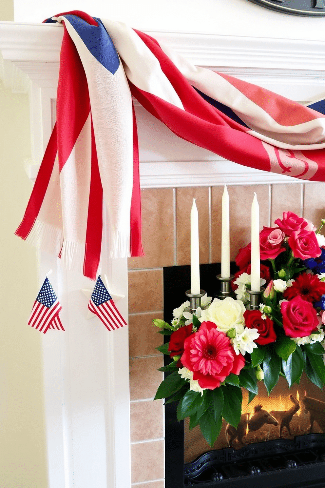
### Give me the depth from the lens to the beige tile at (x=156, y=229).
approximately 1.54 m

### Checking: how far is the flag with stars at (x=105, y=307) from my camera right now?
approximately 1.46 m

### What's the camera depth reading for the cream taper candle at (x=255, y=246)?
approximately 1.44 m

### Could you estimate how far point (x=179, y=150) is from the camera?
approximately 1.51 m

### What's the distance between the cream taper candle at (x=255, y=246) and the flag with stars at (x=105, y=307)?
approximately 0.36 m

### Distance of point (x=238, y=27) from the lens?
approximately 1.57 m

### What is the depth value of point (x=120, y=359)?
approximately 1.54 m

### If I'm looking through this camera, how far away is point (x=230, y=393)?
approximately 1.43 m

